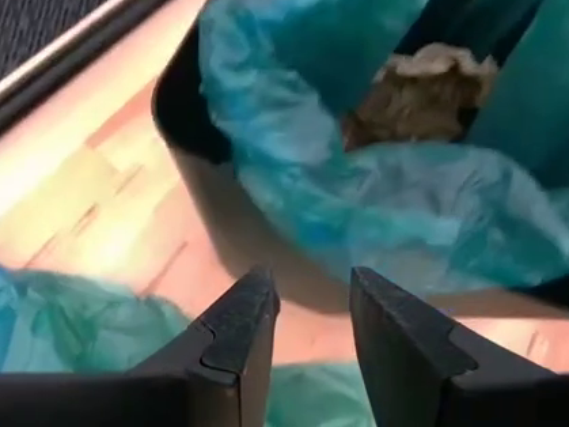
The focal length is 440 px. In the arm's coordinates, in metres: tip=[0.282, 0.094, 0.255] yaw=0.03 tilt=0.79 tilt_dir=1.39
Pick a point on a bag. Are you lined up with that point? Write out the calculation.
Bag: pixel (526, 206)
Where the gripper would land, going straight down: (225, 371)
Gap right in the image ≈ 0.071 m
Gap up in the image ≈ 0.032 m
Image right, in the arm's axes = (cos(yaw), sin(yaw)) = (cos(0.03), sin(0.03)) = (1.000, 0.030)
Image up, in the arm's axes = (-sin(yaw), cos(yaw)) = (-0.030, 1.000)
Move = gap right × image right + gap up × image up = 0.071 × (1.000, 0.030) + 0.032 × (-0.030, 1.000) = (0.070, 0.034) m
New position = tip + move = (0.282, 0.094) + (0.070, 0.034) = (0.352, 0.128) m
Length of the move = √(0.070² + 0.034²) = 0.078 m
Lined up (within 0.02 m)? 0.078 ≥ 0.02, so no
